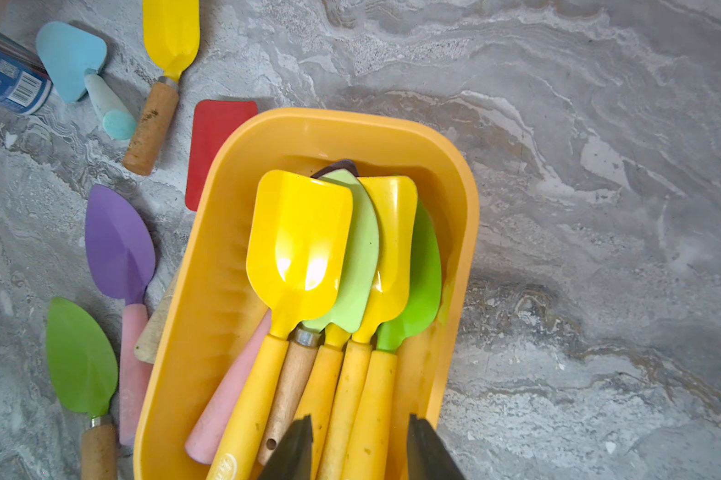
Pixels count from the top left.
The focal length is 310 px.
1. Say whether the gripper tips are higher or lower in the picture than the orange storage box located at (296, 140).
lower
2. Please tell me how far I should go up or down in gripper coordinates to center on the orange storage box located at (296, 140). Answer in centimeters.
up: 6.3 centimeters
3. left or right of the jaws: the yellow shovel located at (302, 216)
left
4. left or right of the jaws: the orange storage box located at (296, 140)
left
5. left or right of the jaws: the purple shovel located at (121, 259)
left
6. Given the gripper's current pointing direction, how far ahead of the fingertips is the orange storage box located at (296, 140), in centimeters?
15.0 centimeters
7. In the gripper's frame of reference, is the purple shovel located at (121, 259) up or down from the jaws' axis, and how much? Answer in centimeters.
down: 3.8 centimeters
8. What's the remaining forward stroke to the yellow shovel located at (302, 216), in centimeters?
12.2 centimeters
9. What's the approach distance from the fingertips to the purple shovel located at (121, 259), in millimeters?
189 millimeters
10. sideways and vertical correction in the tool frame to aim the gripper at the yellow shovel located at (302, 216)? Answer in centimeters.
left: 4.0 centimeters, up: 2.4 centimeters
